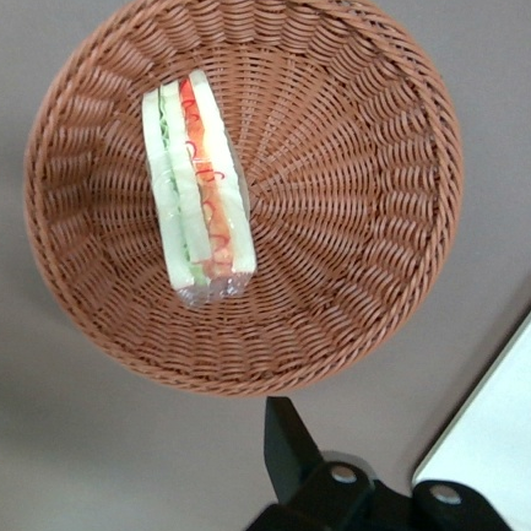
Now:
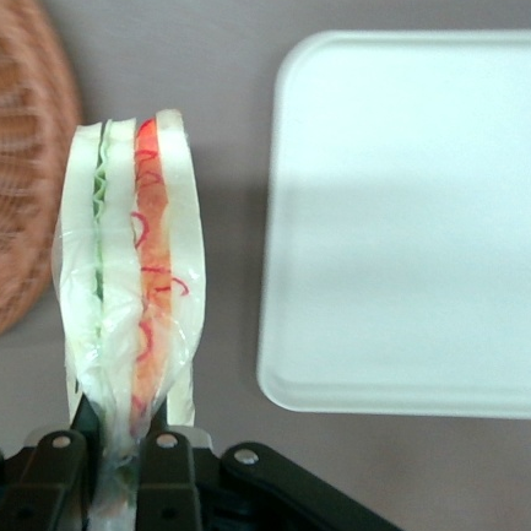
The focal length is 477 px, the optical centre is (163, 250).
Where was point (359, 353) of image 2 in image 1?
[495, 486]
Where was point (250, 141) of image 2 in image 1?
[504, 310]
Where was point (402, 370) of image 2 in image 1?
[519, 510]
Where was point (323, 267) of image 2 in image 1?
[504, 417]
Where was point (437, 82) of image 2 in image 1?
out of view
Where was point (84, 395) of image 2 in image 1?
on the gripper
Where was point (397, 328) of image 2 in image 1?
out of view
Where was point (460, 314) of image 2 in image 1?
out of view
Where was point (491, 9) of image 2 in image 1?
out of view
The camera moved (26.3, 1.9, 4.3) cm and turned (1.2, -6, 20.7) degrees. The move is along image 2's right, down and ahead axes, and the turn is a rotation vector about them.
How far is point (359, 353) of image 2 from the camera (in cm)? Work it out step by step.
Same point in image 1: (495, 486)
Lens distortion: small
Without the rotation = (495, 486) rotated by (-1.2, 6, -20.7) degrees = (651, 365)
Shift in x = 651 - 359 = 292 px
Pixels from centre = 651 - 163 = 488 px
Depth = (focal length * move right - pixels from centre * move ahead) / shift = (477 * 26.3 - 488 * 4.3) / 292 = (12545.1 - 2098.4) / 292 = 10446.7 / 292 = 35.8 cm
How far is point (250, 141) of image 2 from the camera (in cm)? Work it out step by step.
Same point in image 1: (504, 310)
Lens distortion: small
Without the rotation = (504, 310) rotated by (-1.2, 6, -20.7) degrees = (586, 181)
Shift in x = 586 - 250 = 336 px
Pixels from centre = 586 - 163 = 423 px
Depth = (focal length * move right - pixels from centre * move ahead) / shift = (477 * 26.3 - 423 * 4.3) / 336 = (12545.1 - 1818.9) / 336 = 10726.2 / 336 = 31.9 cm
